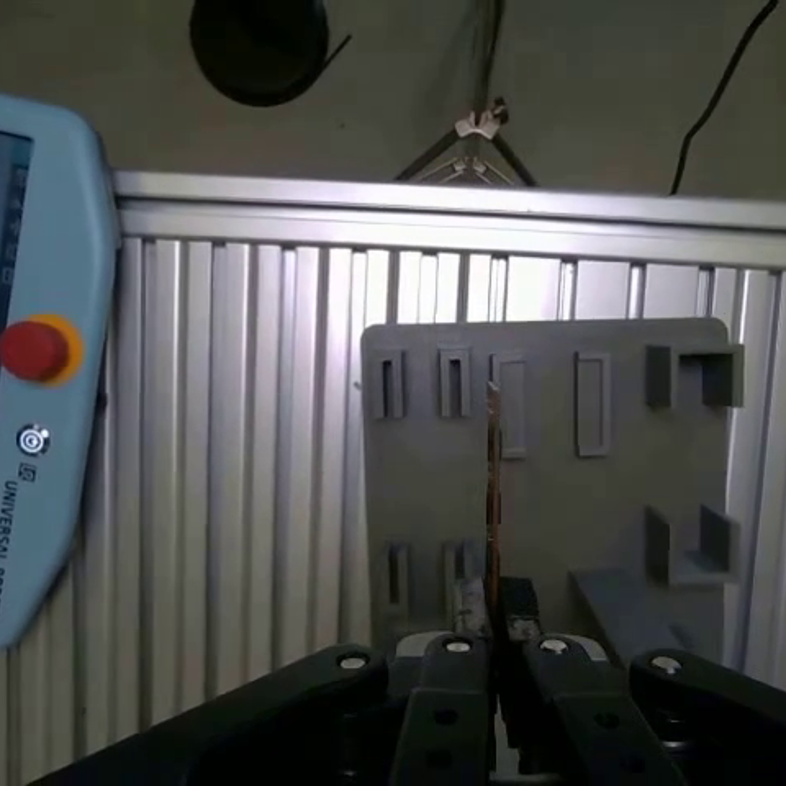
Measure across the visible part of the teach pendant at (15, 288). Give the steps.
Real span ≈ 28.8 cm
Edges: (15, 97), (15, 641)
Span in the image = 641 − 97 = 544 px
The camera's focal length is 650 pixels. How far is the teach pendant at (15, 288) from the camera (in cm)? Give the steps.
Depth = focal length × real span / span in the image = 650 × 28.8 / 544 = 34.4 cm
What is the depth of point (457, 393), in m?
0.36
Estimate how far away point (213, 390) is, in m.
0.37
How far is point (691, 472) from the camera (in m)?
0.37
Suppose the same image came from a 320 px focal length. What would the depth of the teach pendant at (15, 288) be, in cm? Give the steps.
Depth = focal length × real span / span in the image = 320 × 28.8 / 544 = 16.9 cm
